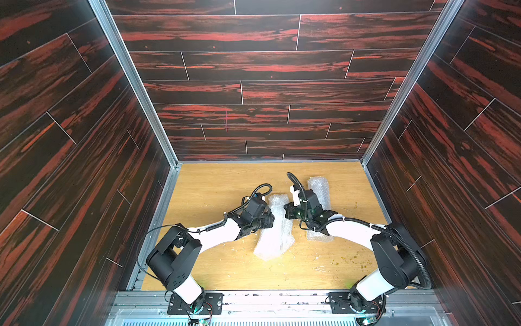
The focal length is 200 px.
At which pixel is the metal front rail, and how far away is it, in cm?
(240, 308), 74.3 cm
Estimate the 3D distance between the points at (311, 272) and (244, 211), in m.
0.404
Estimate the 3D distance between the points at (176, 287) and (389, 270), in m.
0.499
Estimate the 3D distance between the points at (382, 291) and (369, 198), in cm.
61.7
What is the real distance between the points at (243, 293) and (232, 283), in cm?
5.8
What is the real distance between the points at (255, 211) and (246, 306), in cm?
37.9
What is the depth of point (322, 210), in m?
0.725
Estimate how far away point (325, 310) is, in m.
0.733
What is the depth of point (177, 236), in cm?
47.2
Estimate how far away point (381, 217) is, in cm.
98.7
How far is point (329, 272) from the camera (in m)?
0.826
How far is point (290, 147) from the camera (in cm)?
116.3
